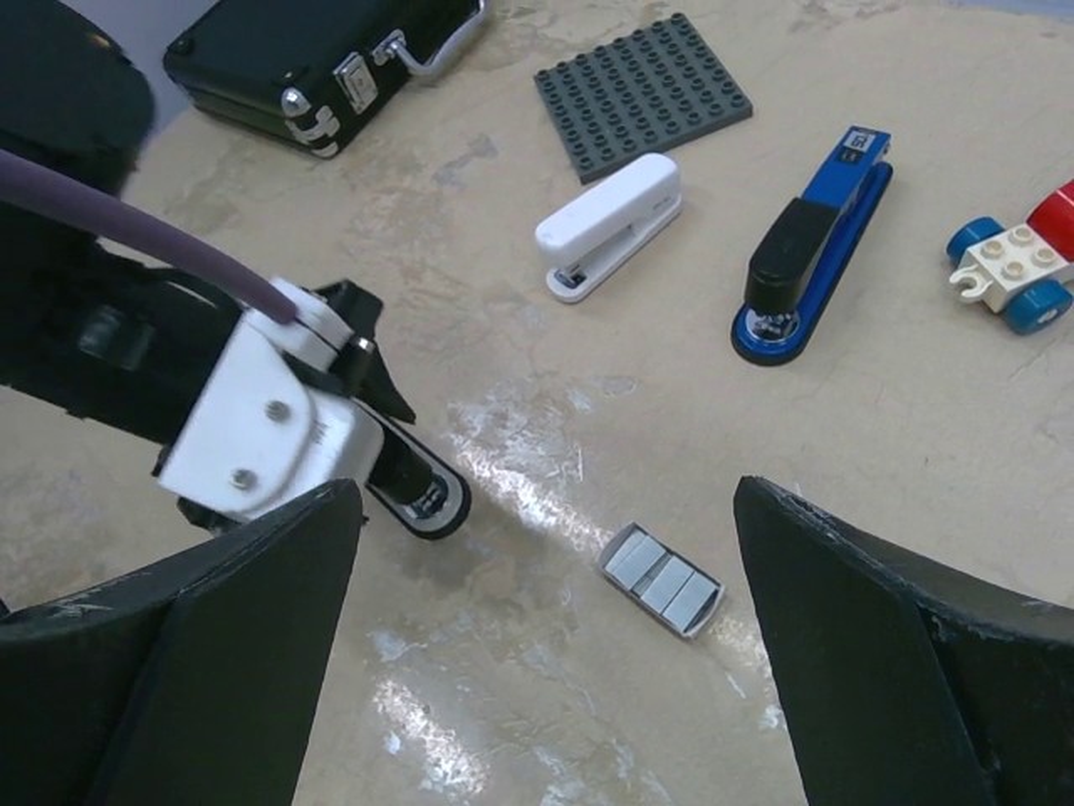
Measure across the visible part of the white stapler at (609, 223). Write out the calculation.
Physical size ≈ 5.1 cm
Endpoints: (583, 193), (635, 252)
Apparent size = √((635 − 583)² + (252 − 193)²) = 79 px
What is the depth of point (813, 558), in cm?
10.6
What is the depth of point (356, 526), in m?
0.15
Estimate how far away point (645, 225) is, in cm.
41.6
